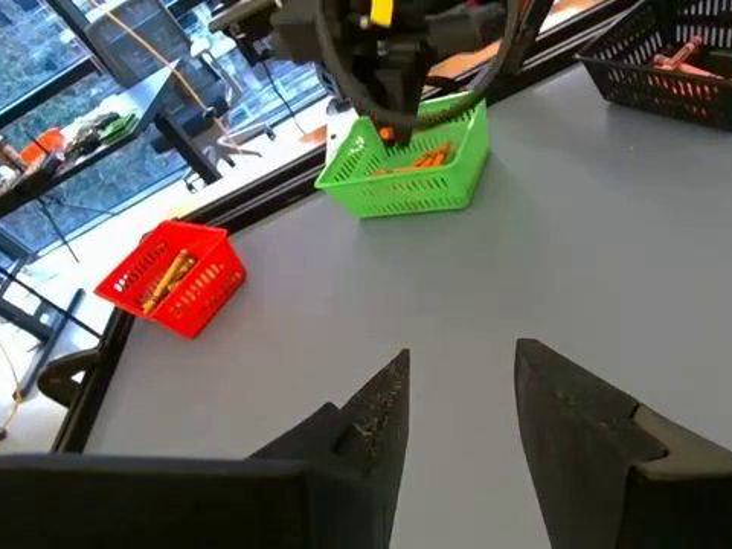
Prompt: How far does the camera sit from the point at [16, 41]?
Response: 9.3 ft

Prompt: Let me know the depth of the point at [377, 459].
Response: 0.2 ft

Prompt: How far from the camera would you say the point at [191, 151] is?
Response: 7.1 ft

Prompt: Need depth of the point at [499, 192] from the camera.
Response: 1.4 ft

